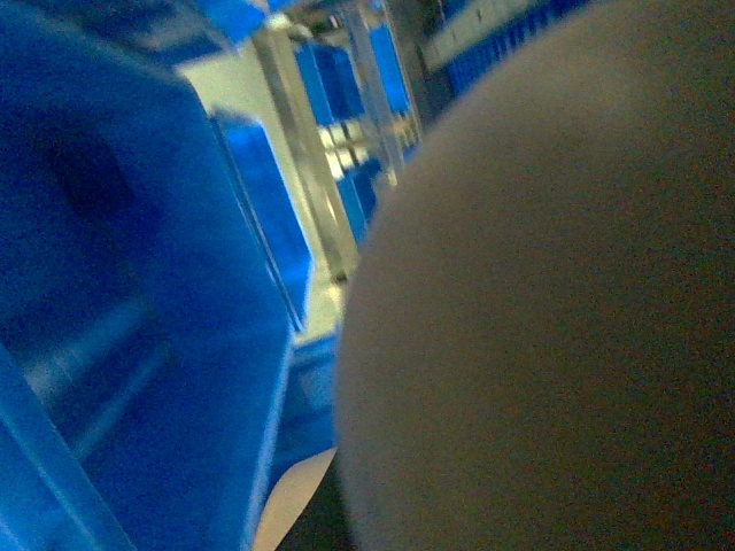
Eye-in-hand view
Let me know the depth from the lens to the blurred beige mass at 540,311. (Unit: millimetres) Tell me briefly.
Around 55 mm.
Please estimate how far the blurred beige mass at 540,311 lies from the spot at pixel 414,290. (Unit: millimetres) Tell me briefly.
Somewhere around 18 mm.
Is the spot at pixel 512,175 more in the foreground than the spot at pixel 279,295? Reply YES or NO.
YES.
